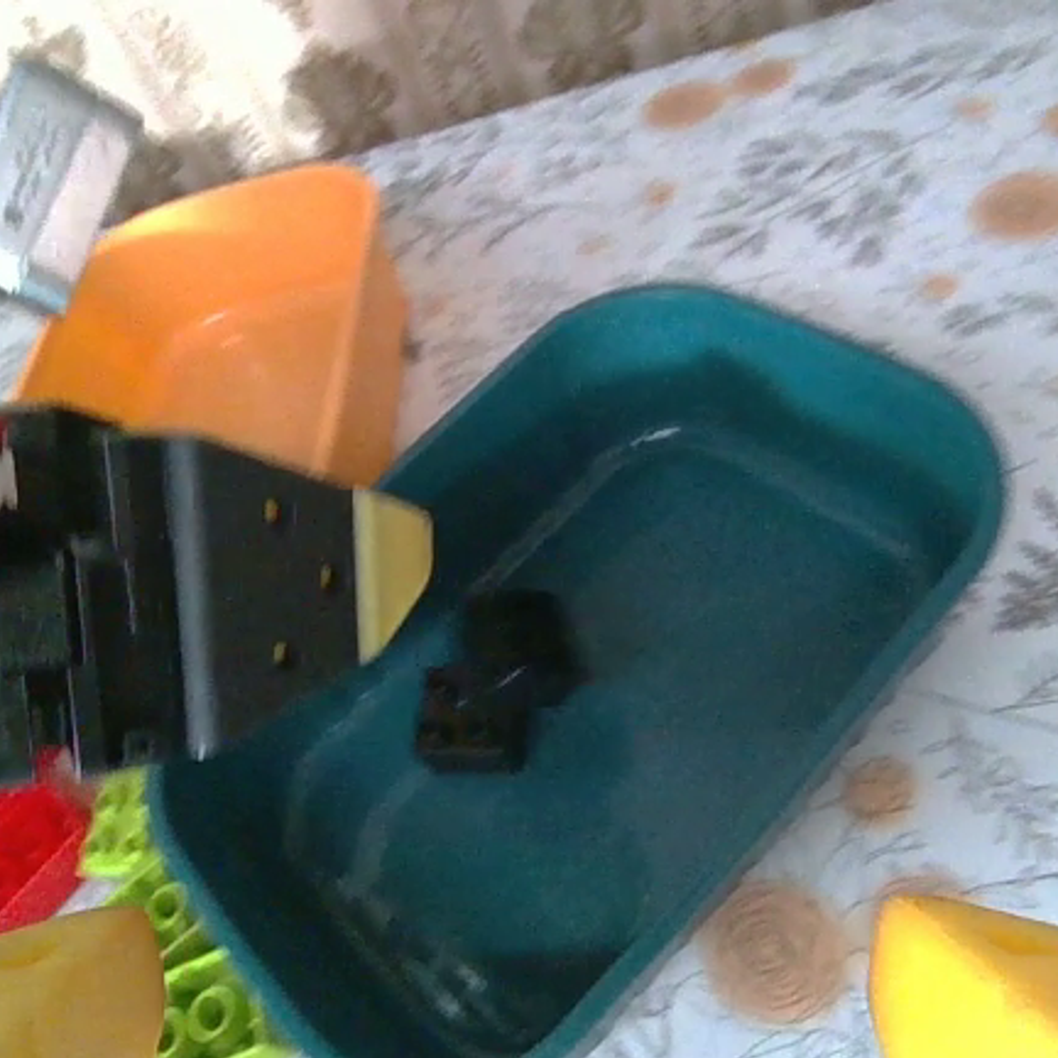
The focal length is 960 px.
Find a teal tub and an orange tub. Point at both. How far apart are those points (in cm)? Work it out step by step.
Teal tub: pixel (755, 508), depth ≈ 33.7 cm
Orange tub: pixel (233, 317), depth ≈ 48.7 cm
Offset in the image plane ≈ 25.2 cm
Depth offset = 48.7 - 33.7 = 15.0 cm
Total distance = √(offset in the image plane² + depth offset²) = √(25.2² + 15.0²) = 29.3 cm
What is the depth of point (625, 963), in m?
0.210
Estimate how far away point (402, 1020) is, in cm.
26.7
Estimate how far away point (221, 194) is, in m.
0.442
